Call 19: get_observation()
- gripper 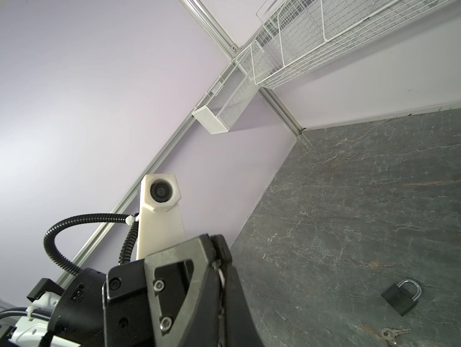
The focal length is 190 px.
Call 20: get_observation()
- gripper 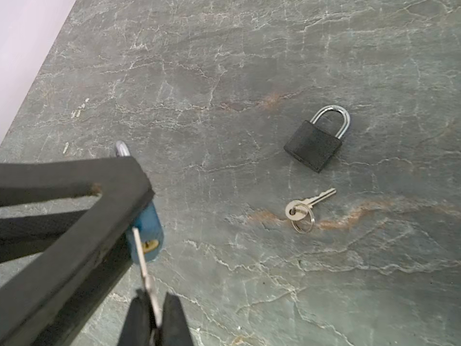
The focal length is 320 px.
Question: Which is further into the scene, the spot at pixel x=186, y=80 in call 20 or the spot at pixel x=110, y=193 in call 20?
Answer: The spot at pixel x=186, y=80 in call 20

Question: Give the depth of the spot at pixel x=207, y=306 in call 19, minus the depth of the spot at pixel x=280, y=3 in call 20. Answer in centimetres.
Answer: -27.4 cm

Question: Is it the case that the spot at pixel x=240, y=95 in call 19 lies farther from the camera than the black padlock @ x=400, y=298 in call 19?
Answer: Yes

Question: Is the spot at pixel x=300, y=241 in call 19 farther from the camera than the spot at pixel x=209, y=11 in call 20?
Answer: Yes

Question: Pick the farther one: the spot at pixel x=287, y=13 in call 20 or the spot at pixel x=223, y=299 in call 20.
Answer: The spot at pixel x=287, y=13 in call 20

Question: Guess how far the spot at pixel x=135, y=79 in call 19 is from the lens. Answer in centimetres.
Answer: 60.9 cm

